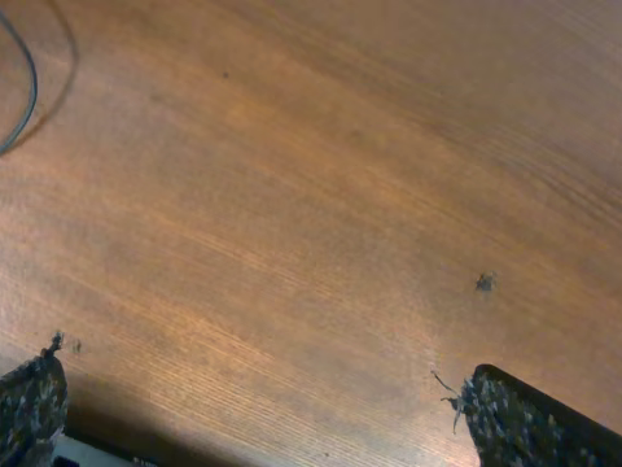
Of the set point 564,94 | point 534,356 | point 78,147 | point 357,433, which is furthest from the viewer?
point 564,94

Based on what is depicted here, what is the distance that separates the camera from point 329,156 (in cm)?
33.6

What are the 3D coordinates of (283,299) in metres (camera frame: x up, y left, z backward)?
(-0.048, 0.021, -0.312)

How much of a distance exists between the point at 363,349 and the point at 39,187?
0.853 ft

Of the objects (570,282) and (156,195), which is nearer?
(156,195)

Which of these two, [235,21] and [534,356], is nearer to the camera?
[235,21]

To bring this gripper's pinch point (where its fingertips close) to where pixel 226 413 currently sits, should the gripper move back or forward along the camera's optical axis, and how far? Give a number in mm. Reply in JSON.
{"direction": "forward", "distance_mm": 195}

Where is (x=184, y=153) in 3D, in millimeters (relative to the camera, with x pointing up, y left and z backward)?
(59, 93, -302)

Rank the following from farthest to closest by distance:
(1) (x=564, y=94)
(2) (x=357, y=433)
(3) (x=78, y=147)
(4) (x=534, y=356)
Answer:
(1) (x=564, y=94) → (4) (x=534, y=356) → (2) (x=357, y=433) → (3) (x=78, y=147)

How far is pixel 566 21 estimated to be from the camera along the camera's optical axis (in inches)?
16.72

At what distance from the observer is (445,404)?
339 mm

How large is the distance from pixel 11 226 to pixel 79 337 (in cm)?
8.8

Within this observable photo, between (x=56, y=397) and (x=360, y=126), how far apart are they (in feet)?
0.99

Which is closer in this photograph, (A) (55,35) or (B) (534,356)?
(A) (55,35)

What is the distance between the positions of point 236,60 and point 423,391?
0.969 ft

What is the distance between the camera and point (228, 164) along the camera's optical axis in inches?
12.25

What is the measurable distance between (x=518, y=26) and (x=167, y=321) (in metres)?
0.41

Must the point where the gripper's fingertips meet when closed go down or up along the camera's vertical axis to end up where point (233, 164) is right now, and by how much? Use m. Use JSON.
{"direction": "up", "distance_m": 0.086}

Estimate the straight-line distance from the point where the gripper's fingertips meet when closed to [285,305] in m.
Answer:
0.22

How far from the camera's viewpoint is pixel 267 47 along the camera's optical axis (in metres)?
0.33

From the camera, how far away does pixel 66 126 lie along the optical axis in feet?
0.92

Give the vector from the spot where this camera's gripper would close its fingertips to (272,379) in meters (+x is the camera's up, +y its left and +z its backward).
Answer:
(-0.071, 0.019, -0.207)

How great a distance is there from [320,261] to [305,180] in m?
0.06

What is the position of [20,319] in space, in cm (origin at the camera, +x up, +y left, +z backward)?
(-5.6, 19.0, -25.8)

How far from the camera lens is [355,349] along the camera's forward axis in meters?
0.32

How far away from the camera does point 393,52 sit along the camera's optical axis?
364 millimetres

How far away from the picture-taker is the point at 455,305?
1.155 ft
